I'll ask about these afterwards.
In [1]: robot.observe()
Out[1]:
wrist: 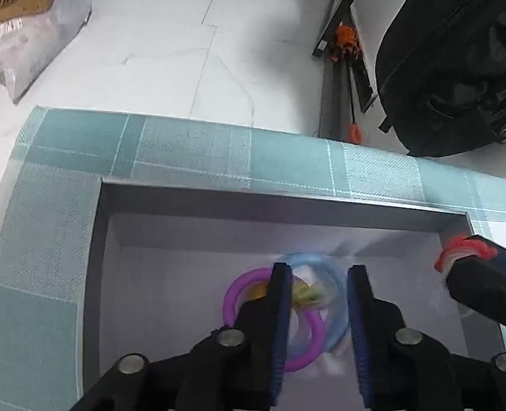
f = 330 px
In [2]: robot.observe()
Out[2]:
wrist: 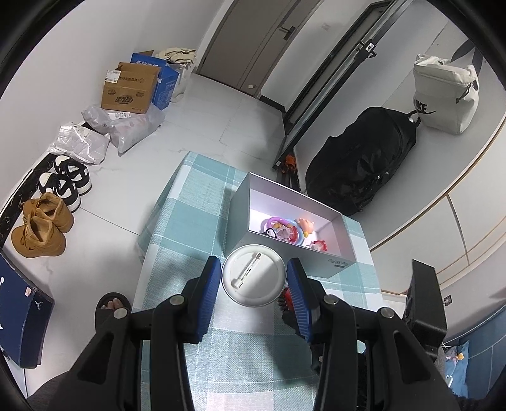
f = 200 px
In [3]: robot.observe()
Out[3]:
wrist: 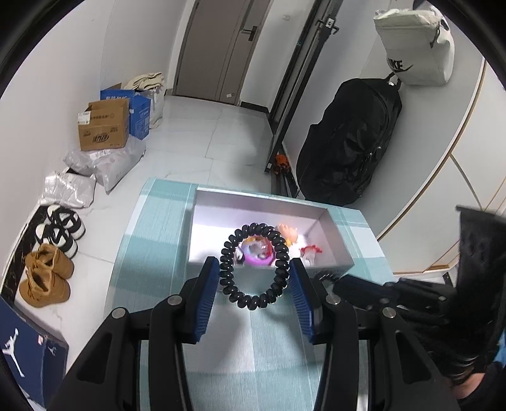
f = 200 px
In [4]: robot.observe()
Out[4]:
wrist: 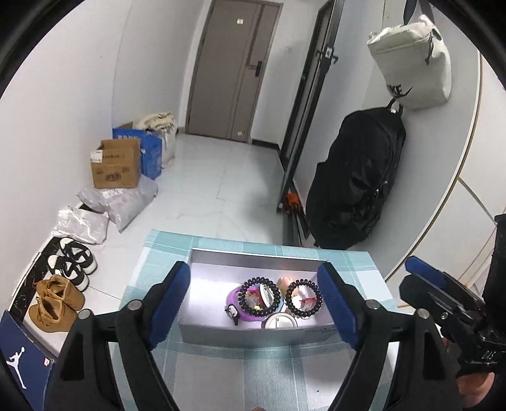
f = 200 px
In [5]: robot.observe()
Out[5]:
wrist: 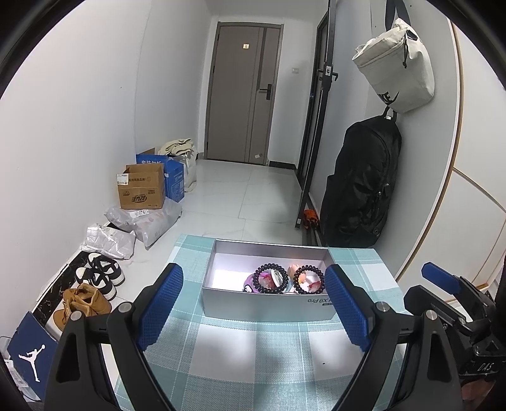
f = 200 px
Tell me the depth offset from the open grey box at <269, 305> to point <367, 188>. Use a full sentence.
Compared with the open grey box at <269, 305>, point <367, 188> is farther from the lens by 10.0 inches.

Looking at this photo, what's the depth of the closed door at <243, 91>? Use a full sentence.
The closed door at <243, 91> appears at a camera distance of 81.0 inches.

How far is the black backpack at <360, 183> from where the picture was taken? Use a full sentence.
The range from the camera to the black backpack at <360, 183> is 18.8 inches.

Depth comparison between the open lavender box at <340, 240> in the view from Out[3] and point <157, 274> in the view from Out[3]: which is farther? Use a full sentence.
Checking the open lavender box at <340, 240> in the view from Out[3] against point <157, 274> in the view from Out[3], the farther from the camera turns out to be the open lavender box at <340, 240> in the view from Out[3].

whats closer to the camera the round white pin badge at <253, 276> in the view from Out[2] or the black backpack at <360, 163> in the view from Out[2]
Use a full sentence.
Of the two, the round white pin badge at <253, 276> in the view from Out[2] and the black backpack at <360, 163> in the view from Out[2], the one nearest the camera is the round white pin badge.

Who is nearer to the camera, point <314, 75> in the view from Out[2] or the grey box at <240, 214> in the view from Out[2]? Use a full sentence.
Of the two, point <314, 75> in the view from Out[2] and the grey box at <240, 214> in the view from Out[2], the one nearest the camera is the grey box at <240, 214> in the view from Out[2].

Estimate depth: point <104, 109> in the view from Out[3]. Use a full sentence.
From where the picture was taken, point <104, 109> in the view from Out[3] is about 23.7 inches away.

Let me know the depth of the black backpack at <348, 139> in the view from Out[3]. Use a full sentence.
The depth of the black backpack at <348, 139> in the view from Out[3] is 17.3 inches.

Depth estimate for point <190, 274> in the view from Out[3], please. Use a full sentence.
Point <190, 274> in the view from Out[3] has a depth from the camera of 6.4 inches.

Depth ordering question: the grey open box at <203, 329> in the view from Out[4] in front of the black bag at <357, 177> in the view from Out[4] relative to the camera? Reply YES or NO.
YES

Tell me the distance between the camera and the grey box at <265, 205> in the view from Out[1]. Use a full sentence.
The grey box at <265, 205> in the view from Out[1] has a depth from the camera of 5.3 inches.

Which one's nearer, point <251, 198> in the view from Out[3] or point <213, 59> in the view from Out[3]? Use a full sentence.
When point <251, 198> in the view from Out[3] and point <213, 59> in the view from Out[3] are compared by distance to the camera, the closer is point <251, 198> in the view from Out[3].

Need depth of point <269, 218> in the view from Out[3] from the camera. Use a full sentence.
Point <269, 218> in the view from Out[3] is at a depth of 10.2 inches.

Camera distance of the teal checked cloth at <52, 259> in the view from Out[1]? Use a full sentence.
Along the camera's viewing axis, the teal checked cloth at <52, 259> in the view from Out[1] is 5.9 inches out.

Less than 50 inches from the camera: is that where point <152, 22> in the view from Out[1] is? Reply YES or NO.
YES

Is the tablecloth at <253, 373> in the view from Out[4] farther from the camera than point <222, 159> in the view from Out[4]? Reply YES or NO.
NO

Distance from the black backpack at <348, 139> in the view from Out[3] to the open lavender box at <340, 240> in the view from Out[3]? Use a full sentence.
A string stretched from the open lavender box at <340, 240> in the view from Out[3] to the black backpack at <348, 139> in the view from Out[3] would measure 13.5 inches.

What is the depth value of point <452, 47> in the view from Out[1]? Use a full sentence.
Point <452, 47> in the view from Out[1] is at a depth of 13.2 inches.

